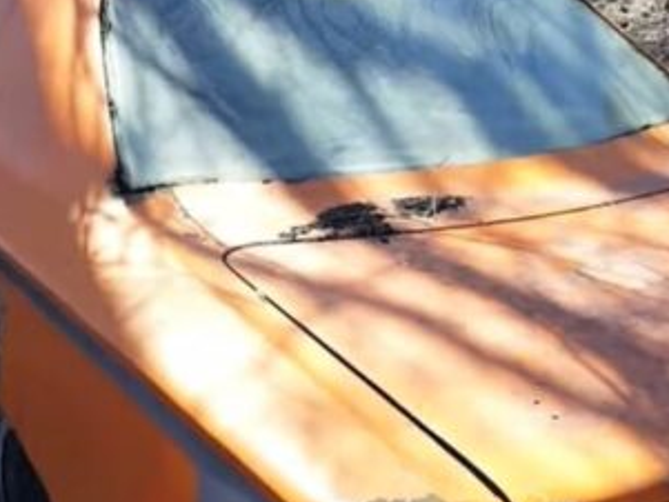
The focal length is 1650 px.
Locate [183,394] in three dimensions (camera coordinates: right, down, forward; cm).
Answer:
(-24, 23, 266)

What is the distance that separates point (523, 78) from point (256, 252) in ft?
3.32

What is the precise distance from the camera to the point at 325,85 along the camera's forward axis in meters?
3.59

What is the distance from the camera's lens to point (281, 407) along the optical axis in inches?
102

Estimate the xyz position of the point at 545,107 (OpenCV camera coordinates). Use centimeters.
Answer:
(48, -33, 377)

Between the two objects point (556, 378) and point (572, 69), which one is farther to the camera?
point (572, 69)

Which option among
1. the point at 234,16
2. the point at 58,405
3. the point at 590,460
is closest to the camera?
the point at 590,460

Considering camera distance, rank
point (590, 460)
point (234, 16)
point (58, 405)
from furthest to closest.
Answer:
1. point (234, 16)
2. point (58, 405)
3. point (590, 460)

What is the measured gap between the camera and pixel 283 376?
2.66 m

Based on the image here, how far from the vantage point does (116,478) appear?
283cm

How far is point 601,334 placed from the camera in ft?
9.29

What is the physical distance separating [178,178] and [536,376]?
97cm

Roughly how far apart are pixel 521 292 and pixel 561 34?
1195 millimetres

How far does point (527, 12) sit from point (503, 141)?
509 millimetres

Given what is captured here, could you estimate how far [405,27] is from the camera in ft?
12.4

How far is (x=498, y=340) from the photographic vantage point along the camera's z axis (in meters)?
2.79

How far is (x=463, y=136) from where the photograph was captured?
361 centimetres

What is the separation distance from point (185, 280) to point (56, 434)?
15.1 inches

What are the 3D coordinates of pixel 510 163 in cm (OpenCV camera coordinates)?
(38, -19, 357)

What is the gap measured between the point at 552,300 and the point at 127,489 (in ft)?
2.69

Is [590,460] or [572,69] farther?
[572,69]

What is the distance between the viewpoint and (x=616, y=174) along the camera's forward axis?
3.60 meters
